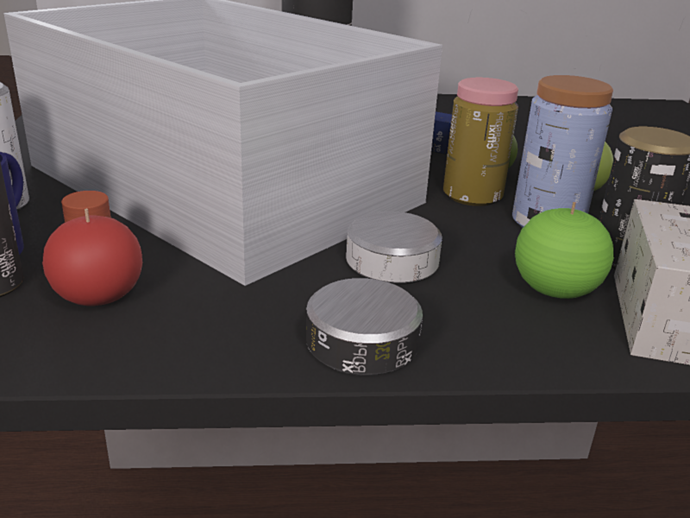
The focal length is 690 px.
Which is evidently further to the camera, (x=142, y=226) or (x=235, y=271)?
(x=142, y=226)

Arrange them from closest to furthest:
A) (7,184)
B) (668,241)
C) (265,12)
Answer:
(668,241) < (7,184) < (265,12)

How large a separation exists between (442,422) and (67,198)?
1.174 ft

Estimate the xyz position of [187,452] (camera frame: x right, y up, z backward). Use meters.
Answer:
(-0.346, -0.426, -1.517)

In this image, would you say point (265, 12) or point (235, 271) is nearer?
point (235, 271)

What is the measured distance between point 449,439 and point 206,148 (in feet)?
3.82

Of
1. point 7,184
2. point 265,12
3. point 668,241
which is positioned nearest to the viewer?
point 668,241

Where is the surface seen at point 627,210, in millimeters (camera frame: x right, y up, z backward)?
(251, 43, -614)

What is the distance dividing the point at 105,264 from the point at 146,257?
0.357 feet

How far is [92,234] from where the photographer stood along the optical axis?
518 millimetres

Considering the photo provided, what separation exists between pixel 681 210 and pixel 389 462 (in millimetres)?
1132

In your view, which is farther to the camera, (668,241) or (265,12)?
(265,12)

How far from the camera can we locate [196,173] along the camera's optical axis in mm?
583

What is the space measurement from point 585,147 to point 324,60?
0.31 meters

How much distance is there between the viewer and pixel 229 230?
577 mm

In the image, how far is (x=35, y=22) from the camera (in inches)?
27.07

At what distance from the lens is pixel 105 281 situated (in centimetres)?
51.9

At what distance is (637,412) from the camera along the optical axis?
496mm

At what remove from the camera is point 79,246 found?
0.51m

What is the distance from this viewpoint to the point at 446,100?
3.737 feet

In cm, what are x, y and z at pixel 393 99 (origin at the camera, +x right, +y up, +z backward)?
(4.6, 15.1, -65.3)

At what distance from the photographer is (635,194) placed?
0.60 meters

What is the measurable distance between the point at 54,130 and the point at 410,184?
0.38m
